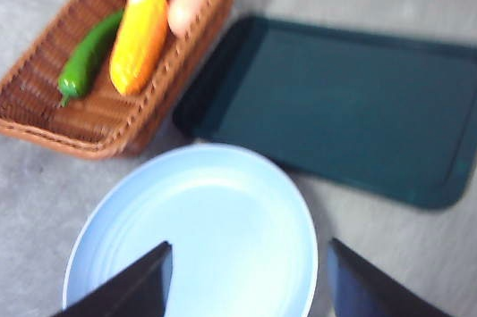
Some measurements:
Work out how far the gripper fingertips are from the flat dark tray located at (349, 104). 26 cm
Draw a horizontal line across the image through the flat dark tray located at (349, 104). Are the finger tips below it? yes
